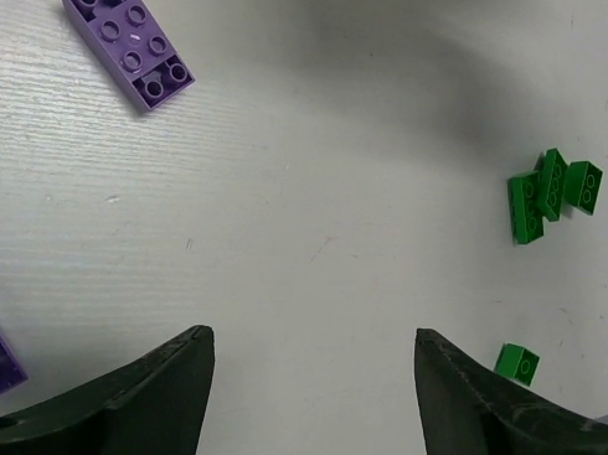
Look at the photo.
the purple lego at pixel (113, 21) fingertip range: 19.6 cm.
